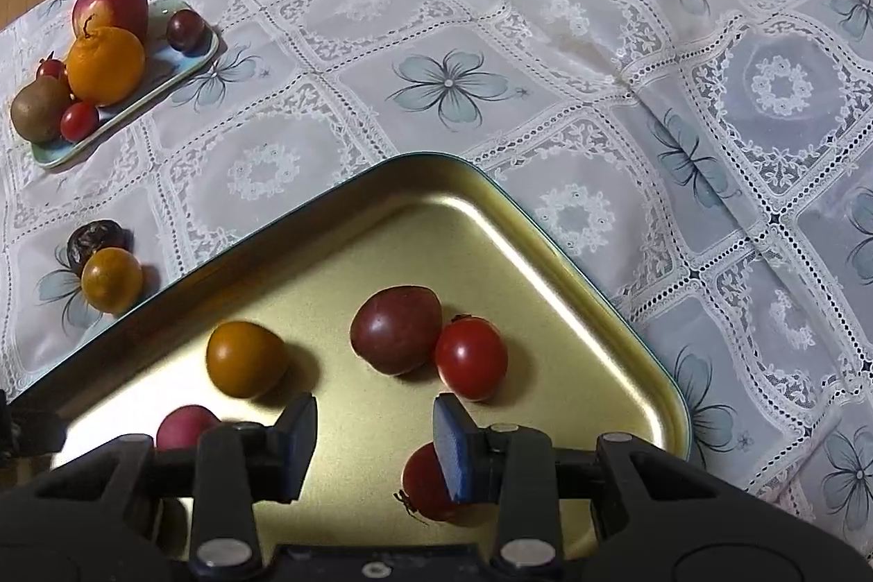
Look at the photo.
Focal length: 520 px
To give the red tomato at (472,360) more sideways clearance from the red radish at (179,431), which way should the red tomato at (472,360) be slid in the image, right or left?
right
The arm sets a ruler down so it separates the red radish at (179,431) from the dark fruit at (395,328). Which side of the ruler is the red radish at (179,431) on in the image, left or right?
left
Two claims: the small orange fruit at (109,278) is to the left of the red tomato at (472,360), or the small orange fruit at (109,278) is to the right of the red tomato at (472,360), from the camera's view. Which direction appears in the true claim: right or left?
left
